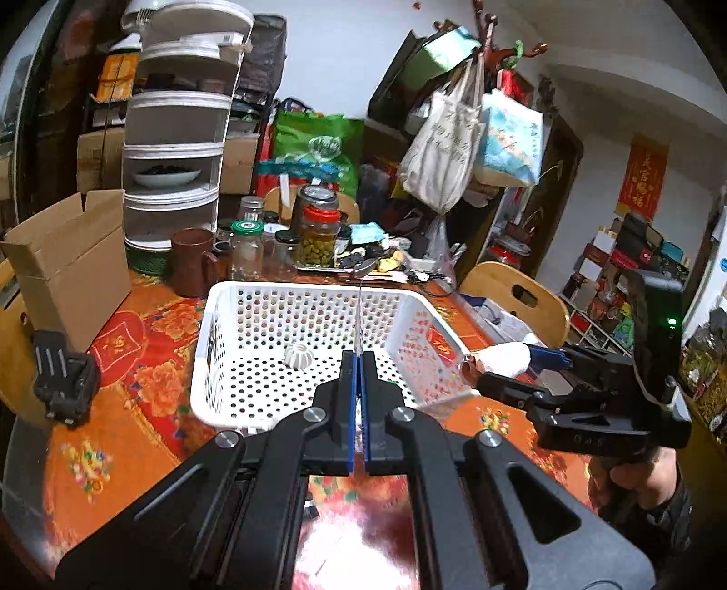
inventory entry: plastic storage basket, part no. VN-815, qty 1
depth of the brown mug at x=193, y=261
In centimeters, please.
Answer:
About 44.2 cm
The wooden chair at x=518, y=300 vs the spot at x=505, y=359: is the first one nearer the camera?
Answer:
No
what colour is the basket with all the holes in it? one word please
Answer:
white
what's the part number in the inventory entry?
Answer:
the part number is VN-815.
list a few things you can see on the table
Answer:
basket, jars, mug, cardboard box, stacked round tiers
Depth estimate for the spot at pixel x=534, y=101, please. In centimeters, please.
Answer:
About 157.9 cm
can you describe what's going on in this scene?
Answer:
a gripper is reaching over a cluttered dining table with a patterned cloth, where a plastic basket holds a small ridged object. jars, a mug and a stack of round tiers sit around it, with bags hanging from a stand behind. on the right, someone's hand is holding another black gripper device.
